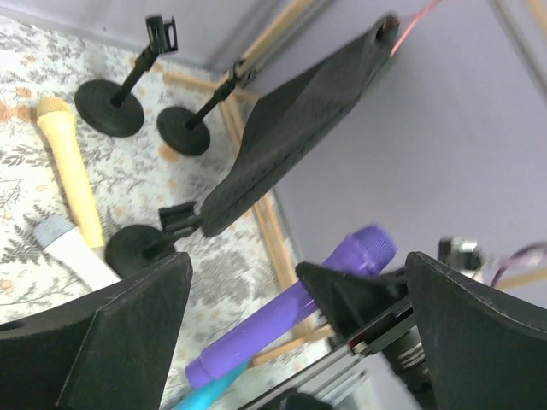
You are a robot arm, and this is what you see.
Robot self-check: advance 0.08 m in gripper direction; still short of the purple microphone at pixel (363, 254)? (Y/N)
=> Y
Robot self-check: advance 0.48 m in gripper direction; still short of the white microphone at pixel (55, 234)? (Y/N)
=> N
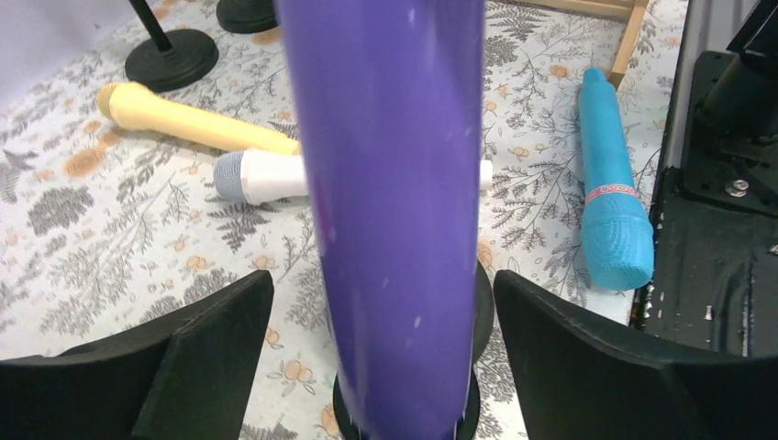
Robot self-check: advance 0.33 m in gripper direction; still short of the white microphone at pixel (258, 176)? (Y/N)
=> N
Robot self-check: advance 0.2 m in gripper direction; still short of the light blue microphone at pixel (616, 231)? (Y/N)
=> N
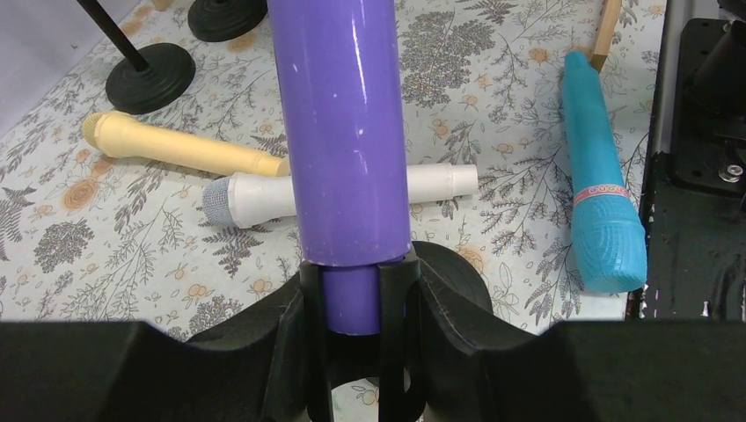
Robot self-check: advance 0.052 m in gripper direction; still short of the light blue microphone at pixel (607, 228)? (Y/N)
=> Y
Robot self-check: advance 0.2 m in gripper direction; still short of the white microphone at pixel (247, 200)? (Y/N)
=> N
